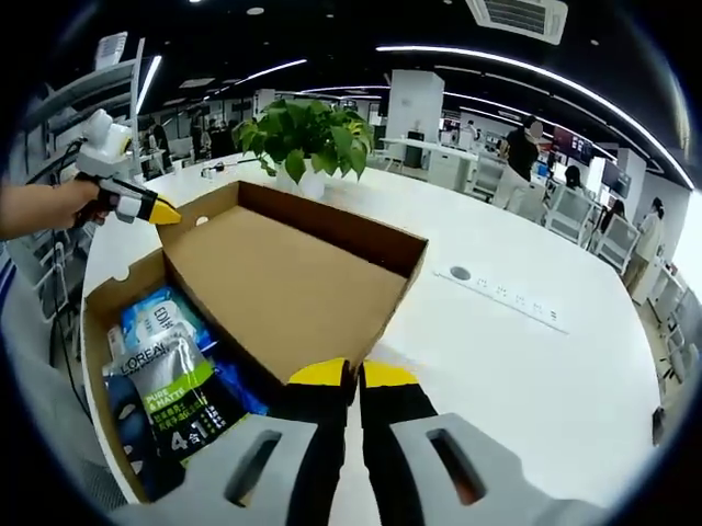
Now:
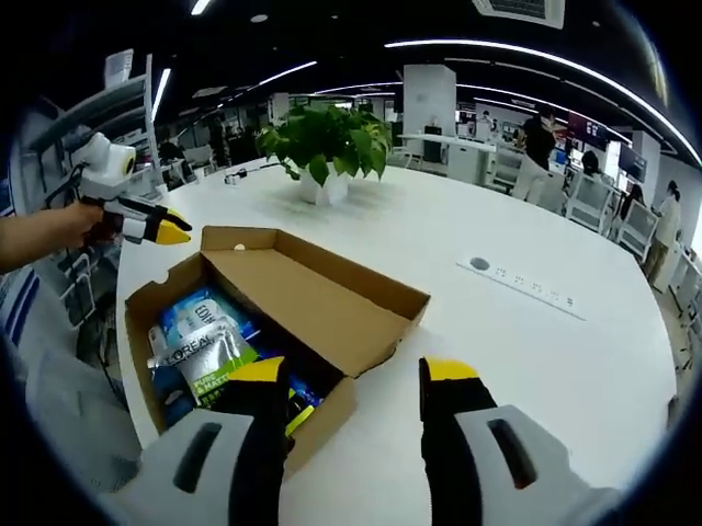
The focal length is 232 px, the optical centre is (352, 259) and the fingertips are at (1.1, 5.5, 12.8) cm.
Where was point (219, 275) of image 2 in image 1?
[177, 274]
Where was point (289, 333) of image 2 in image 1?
[244, 349]
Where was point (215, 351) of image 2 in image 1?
[169, 362]
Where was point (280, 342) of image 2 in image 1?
[236, 357]
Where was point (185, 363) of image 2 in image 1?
[139, 373]
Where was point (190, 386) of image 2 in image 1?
[142, 401]
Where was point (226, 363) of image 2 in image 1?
[180, 377]
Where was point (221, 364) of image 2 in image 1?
[174, 378]
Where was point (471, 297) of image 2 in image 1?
[449, 308]
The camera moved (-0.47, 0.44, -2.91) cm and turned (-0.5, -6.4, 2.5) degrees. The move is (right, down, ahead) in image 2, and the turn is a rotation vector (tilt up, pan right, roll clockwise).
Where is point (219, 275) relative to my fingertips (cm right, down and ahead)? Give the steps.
Same point in image 1: (177, 274)
Lens distortion: too large to triangulate
Depth by eye ≈ 26.1 cm
Right of the camera ≈ -16.9 cm
Down from the camera ≈ 2.1 cm
From the fingertips = (right, down, depth) - fingertips = (-16.9, 2.1, 26.1) - (1.1, 5.5, 12.8) = (-18.0, -3.4, 13.3) cm
Between the fingers? no
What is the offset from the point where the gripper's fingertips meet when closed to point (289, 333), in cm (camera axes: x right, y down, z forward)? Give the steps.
Same point in image 1: (244, 349)
Lens distortion: too large to triangulate
Depth by eye ≈ 18.5 cm
Right of the camera ≈ -5.4 cm
Down from the camera ≈ 6.4 cm
From the fingertips = (right, down, depth) - fingertips = (-5.4, 6.4, 18.5) - (1.1, 5.5, 12.8) = (-6.5, 0.9, 5.7) cm
Between the fingers? no
